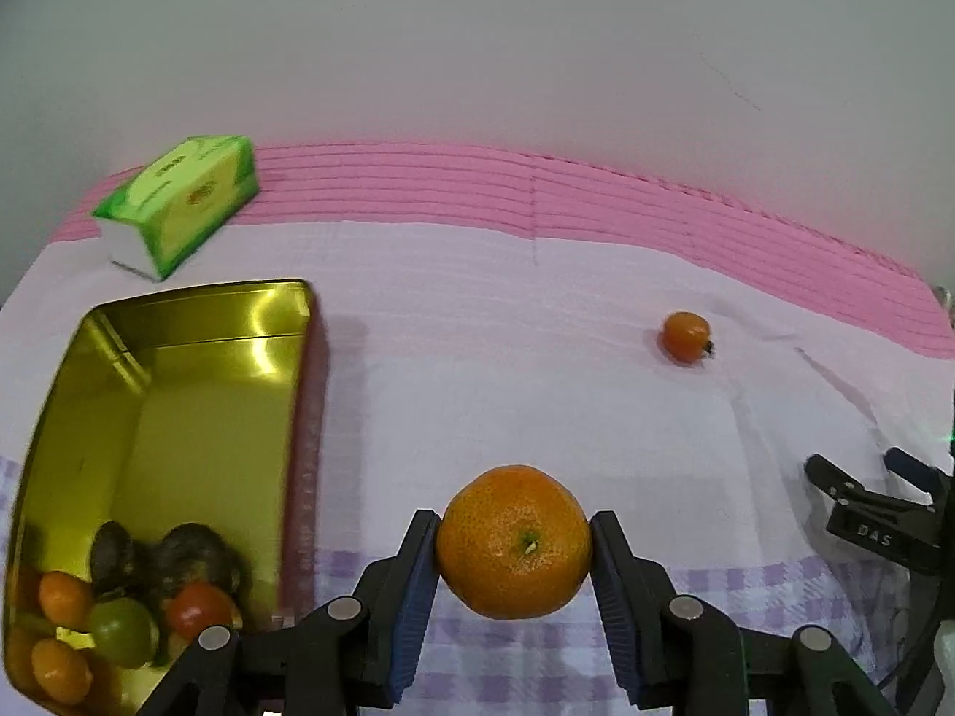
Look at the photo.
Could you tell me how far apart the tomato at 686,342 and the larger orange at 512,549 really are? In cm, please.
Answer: around 22.0 centimeters
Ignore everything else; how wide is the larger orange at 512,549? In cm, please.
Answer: around 3.6 centimeters
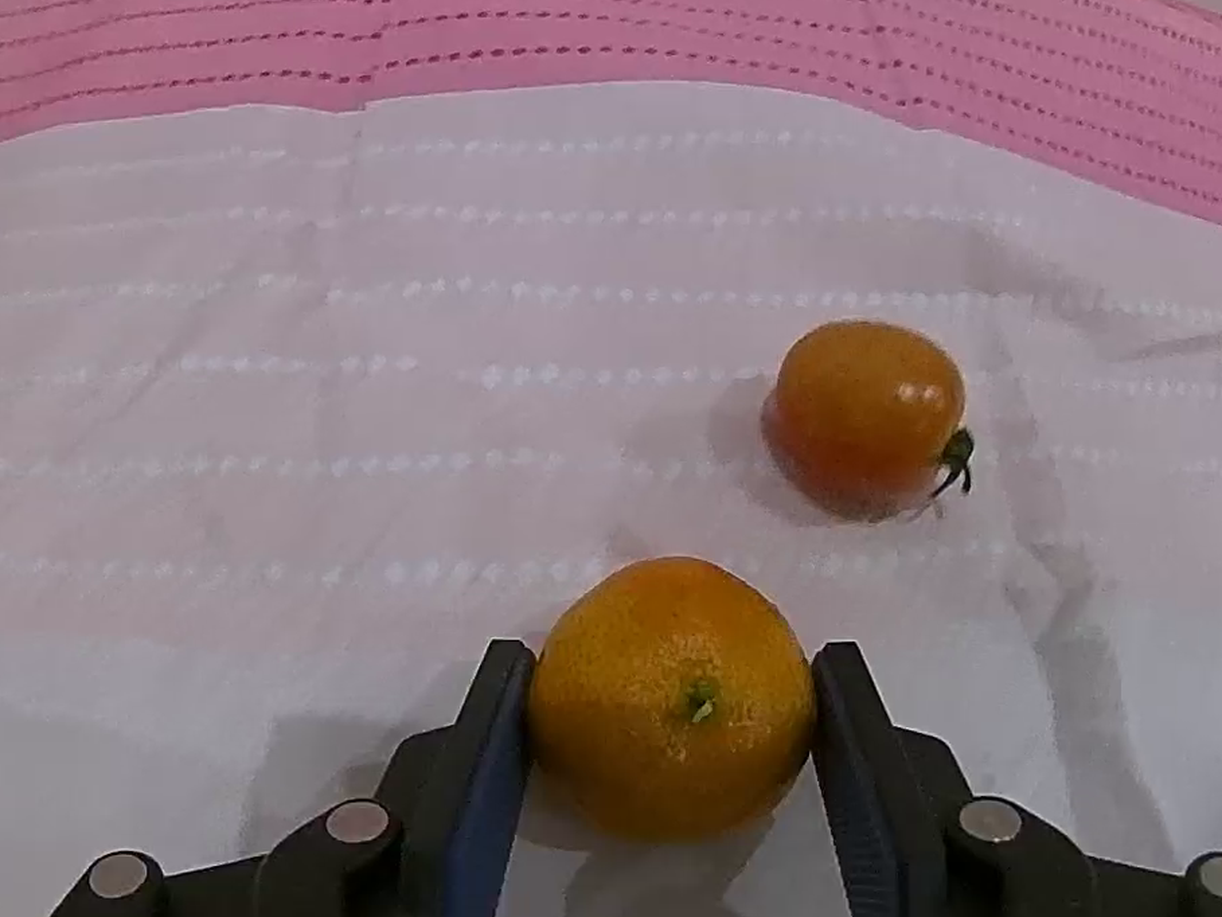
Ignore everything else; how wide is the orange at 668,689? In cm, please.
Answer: around 3.5 centimeters
